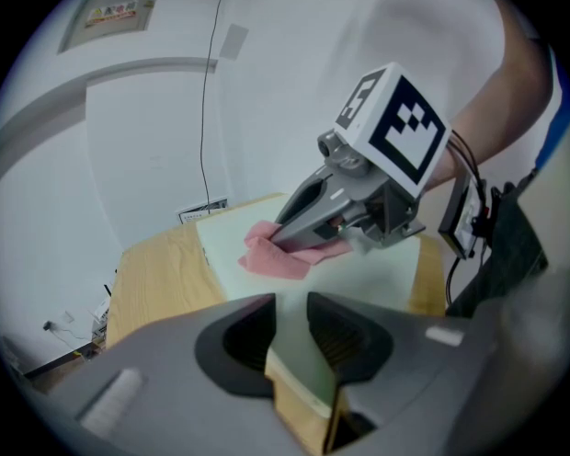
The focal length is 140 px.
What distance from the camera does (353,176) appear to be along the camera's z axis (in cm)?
9.3

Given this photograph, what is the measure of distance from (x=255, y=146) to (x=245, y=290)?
68.1 cm

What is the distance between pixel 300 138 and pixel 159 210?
2.406ft

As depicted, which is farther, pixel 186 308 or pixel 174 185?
pixel 174 185

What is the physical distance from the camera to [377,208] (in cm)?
10.8

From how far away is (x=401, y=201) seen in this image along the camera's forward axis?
82mm

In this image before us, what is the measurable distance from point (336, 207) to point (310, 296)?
0.245ft

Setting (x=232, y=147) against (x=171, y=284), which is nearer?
(x=171, y=284)

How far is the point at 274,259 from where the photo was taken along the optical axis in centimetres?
13.7

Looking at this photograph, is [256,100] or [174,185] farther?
[174,185]

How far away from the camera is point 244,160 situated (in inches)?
28.97

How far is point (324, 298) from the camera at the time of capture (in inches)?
3.81

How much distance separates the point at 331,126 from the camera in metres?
0.34

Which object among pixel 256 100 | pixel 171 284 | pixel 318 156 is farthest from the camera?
pixel 256 100

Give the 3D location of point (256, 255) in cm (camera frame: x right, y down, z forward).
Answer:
(-2.9, 2.7, 13.7)

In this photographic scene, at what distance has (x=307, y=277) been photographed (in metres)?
0.14

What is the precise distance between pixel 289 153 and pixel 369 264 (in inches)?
18.93

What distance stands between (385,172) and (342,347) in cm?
11.1

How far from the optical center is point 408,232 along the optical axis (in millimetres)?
132

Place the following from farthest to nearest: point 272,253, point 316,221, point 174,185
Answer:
point 174,185 → point 272,253 → point 316,221

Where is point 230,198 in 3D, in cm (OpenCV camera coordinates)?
(-33.3, -18.1, 80.1)

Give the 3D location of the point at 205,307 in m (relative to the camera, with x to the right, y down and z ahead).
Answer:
(-0.107, 0.108, 0.159)

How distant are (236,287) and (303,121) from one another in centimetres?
50.1
